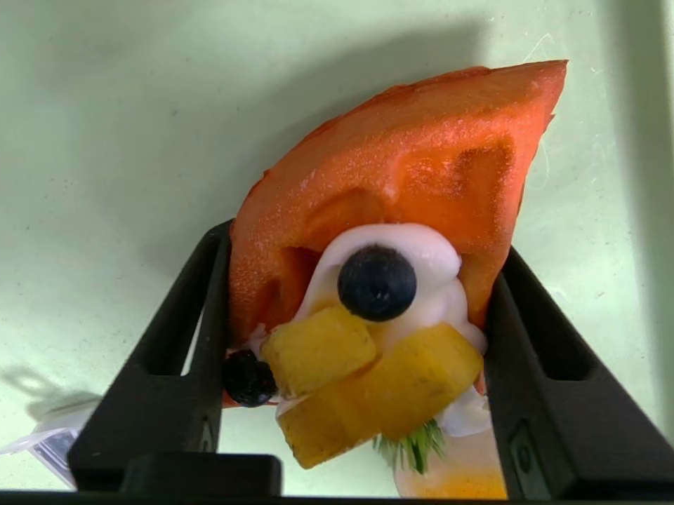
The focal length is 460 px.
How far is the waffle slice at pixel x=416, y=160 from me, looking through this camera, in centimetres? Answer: About 8.9 centimetres
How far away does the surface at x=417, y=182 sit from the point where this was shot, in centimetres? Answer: About 9.1 centimetres
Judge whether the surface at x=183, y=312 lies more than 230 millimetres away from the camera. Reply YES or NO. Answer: NO
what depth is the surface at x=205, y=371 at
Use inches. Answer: About 3.2 inches
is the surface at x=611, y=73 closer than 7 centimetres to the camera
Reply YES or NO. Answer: NO
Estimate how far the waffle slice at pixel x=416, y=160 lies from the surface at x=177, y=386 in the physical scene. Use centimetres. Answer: About 6.1 centimetres
